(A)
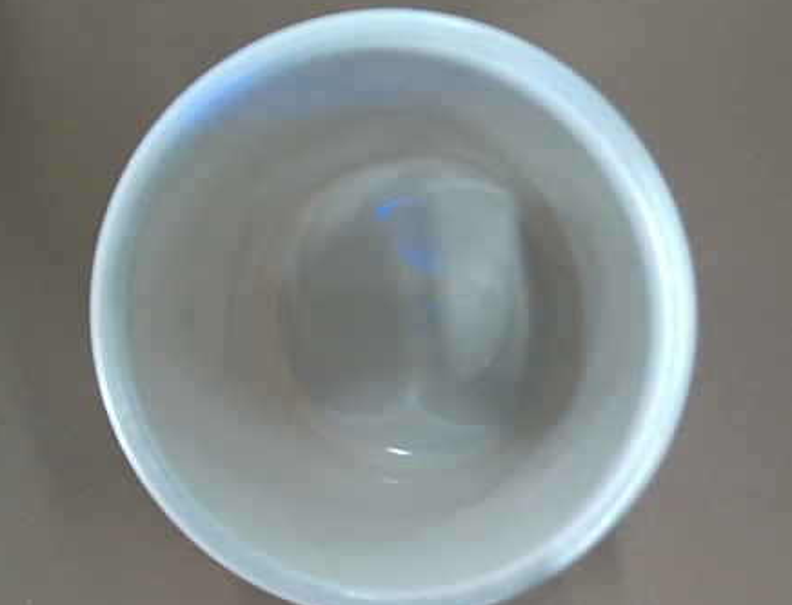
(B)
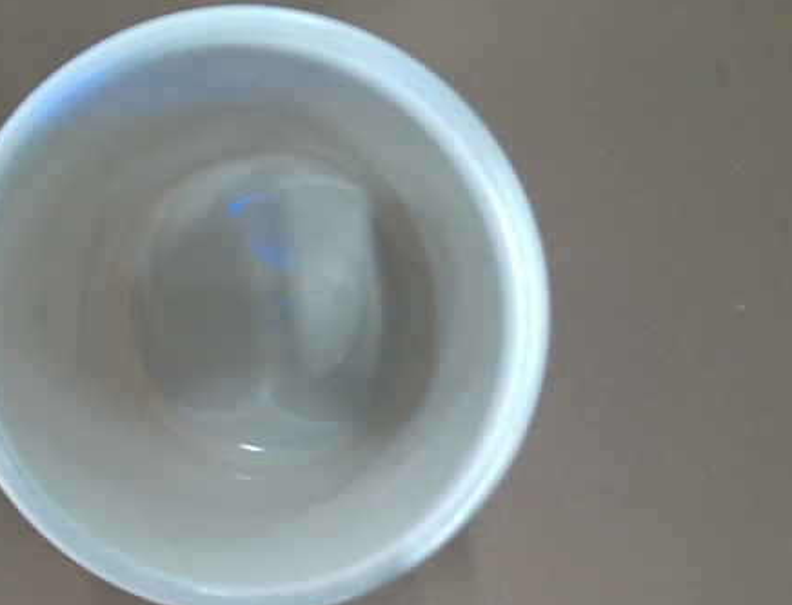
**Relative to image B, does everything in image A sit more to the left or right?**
right

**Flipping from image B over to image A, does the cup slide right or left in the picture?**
right

